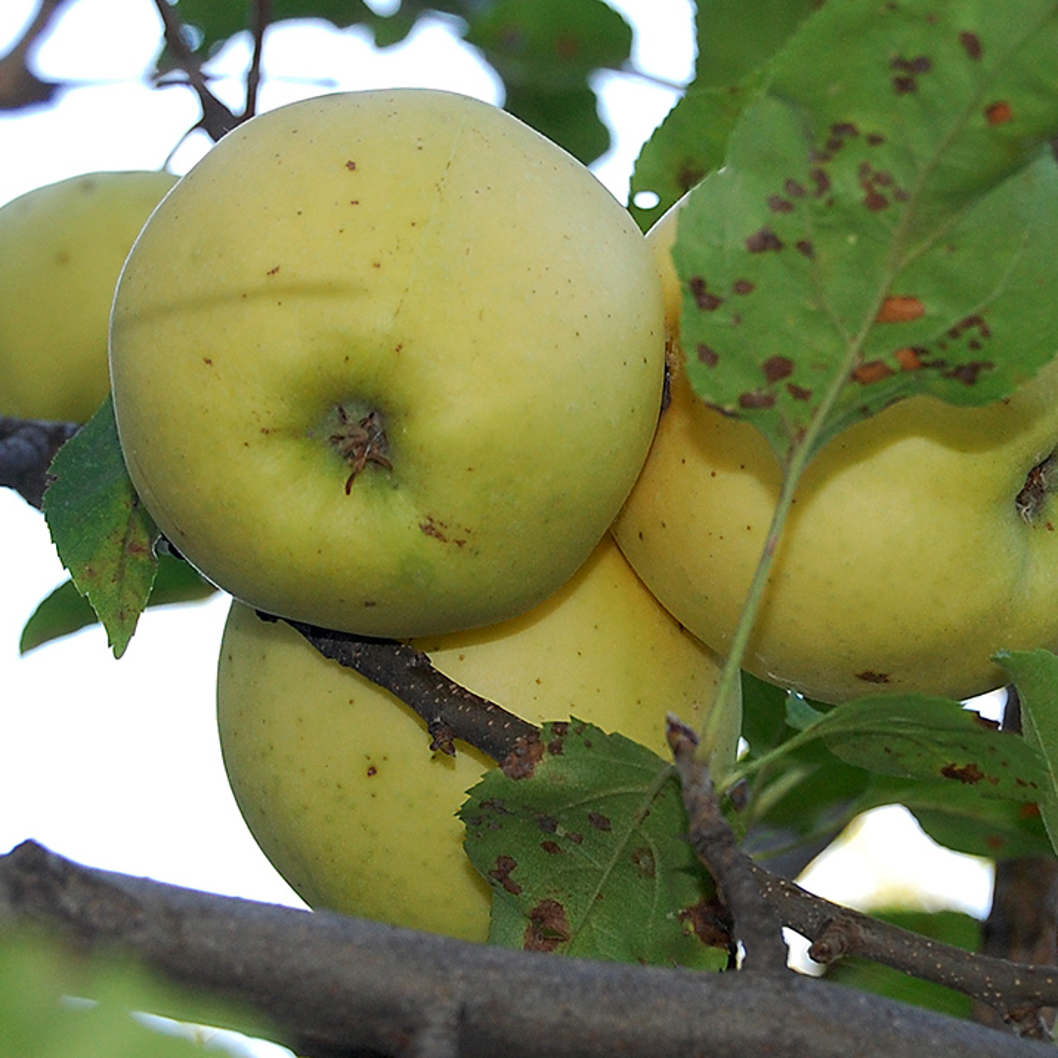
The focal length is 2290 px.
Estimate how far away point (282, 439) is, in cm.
29.8
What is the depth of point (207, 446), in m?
0.296
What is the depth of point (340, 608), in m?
0.305
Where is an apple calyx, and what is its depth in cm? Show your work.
Position in the image: (359, 439)
Edges: (350, 494), (352, 405)
Size in the image = sqrt((352 - 350)^2 + (494 - 405)^2) = 89 px
Real size: about 1.2 cm
Depth = focal length * real size / size in the image = 2290 * 1.2 / 89 = 30.9 cm
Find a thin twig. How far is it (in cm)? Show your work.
Position in the image: (726, 857)
Edges: (670, 715), (773, 970)
Size in the image = sqrt((773 - 670)^2 + (970 - 715)^2) = 275 px
Real size: about 3.1 cm
Depth = focal length * real size / size in the image = 2290 * 3.1 / 275 = 25.8 cm
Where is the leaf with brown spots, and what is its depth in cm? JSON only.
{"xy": [896, 201], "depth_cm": 27.5}
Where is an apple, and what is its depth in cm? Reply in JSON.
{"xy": [924, 510], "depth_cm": 30.5}
